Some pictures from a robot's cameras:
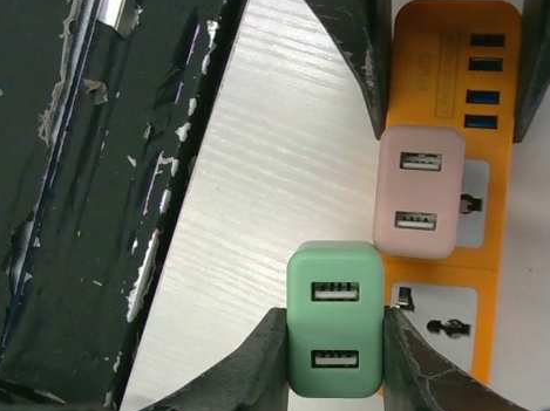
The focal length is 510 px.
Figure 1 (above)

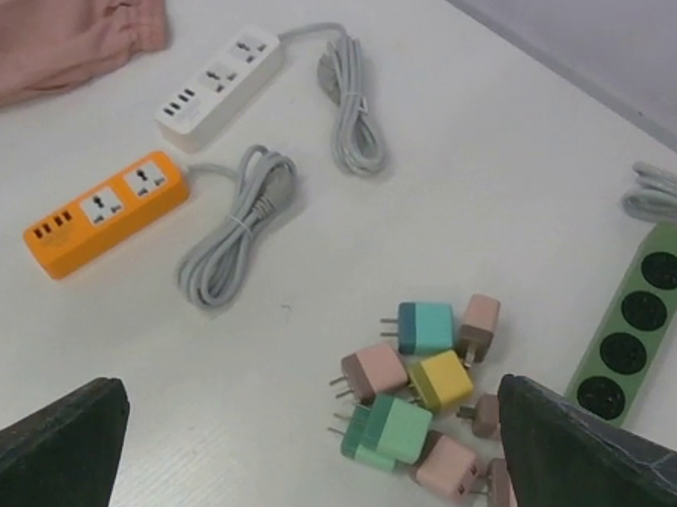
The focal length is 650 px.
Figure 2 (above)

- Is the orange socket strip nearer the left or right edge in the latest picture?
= left
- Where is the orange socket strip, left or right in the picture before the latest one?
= right
